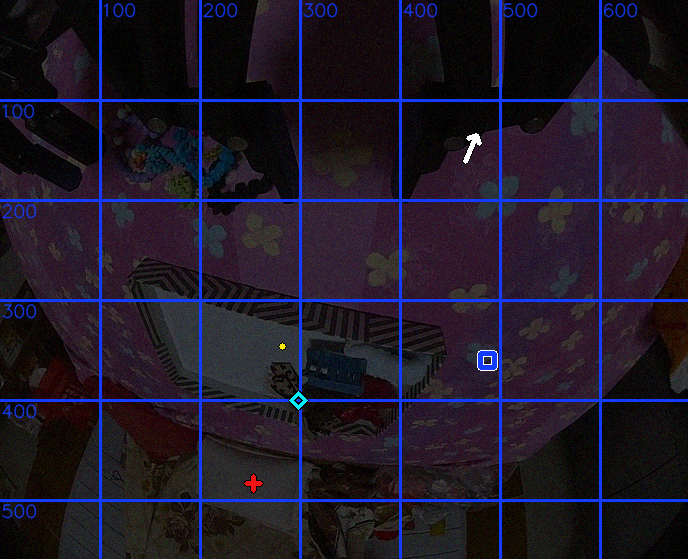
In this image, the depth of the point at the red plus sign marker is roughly 709 millimetres.
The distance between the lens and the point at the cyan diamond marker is 335 millimetres.
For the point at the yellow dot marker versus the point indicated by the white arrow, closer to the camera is the point indicated by the white arrow.
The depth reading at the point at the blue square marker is 300 millimetres.
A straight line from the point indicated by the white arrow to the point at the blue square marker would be 303 millimetres long.
